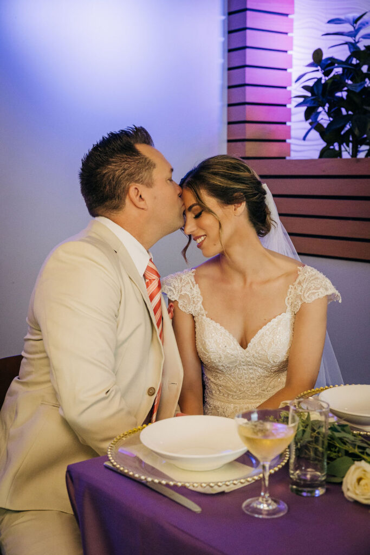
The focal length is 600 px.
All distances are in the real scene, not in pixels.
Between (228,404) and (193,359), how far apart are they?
0.77 feet

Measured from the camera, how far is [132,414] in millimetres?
1882

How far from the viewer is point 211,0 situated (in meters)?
4.61

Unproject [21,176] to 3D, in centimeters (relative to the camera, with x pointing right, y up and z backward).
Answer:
(-103, 63, -379)

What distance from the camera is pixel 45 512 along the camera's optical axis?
172cm

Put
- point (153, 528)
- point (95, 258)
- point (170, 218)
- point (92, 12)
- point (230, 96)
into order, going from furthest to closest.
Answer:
point (230, 96) → point (92, 12) → point (170, 218) → point (95, 258) → point (153, 528)

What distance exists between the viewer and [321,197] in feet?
14.4

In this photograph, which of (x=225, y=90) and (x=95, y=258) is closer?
(x=95, y=258)

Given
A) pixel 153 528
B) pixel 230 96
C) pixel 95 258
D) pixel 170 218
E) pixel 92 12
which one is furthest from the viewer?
pixel 230 96

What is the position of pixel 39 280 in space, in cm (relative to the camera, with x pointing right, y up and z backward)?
(-44, -1, -183)

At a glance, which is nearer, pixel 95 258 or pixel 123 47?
pixel 95 258

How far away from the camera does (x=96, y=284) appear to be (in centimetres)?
178

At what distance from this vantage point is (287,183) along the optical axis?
4.57m

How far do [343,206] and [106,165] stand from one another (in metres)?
2.56

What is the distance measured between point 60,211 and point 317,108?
2.03m

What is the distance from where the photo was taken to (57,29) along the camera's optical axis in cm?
388

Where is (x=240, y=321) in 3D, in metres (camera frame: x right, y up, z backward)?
(0.23, -0.18, -2.46)

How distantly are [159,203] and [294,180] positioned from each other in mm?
2611

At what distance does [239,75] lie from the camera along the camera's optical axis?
467 cm

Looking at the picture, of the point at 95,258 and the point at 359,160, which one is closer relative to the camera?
the point at 95,258

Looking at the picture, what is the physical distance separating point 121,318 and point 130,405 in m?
0.27

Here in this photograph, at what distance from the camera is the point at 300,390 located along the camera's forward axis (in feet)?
7.31

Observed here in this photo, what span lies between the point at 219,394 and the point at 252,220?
735 mm
